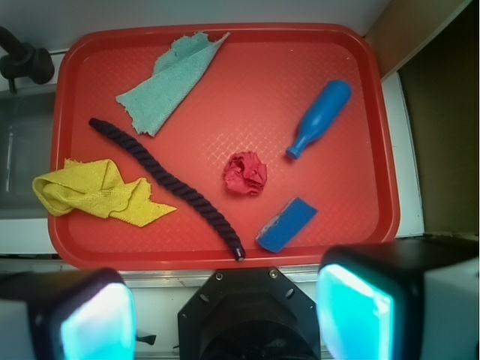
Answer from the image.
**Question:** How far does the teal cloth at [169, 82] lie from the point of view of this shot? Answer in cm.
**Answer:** 29.7 centimeters

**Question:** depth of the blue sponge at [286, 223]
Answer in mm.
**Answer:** 265 millimeters

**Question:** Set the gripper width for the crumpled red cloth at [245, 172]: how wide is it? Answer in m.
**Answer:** 0.046 meters

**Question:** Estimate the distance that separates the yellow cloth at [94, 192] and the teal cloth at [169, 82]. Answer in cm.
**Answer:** 15.5 centimeters

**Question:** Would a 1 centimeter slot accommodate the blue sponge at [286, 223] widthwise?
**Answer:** no

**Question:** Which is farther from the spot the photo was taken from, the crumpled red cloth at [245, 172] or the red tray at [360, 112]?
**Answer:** the red tray

